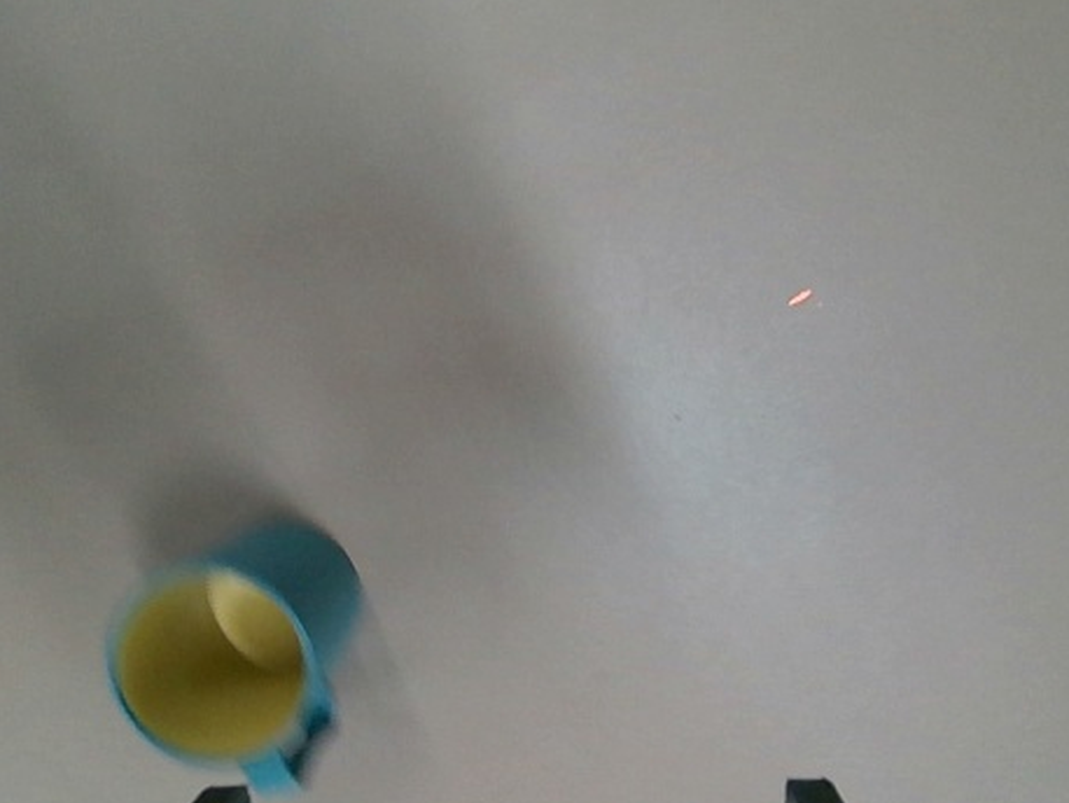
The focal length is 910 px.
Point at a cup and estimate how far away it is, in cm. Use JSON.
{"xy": [225, 650], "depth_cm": 42.6}
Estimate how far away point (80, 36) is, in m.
0.402
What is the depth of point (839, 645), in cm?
44.1
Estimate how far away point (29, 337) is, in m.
0.422
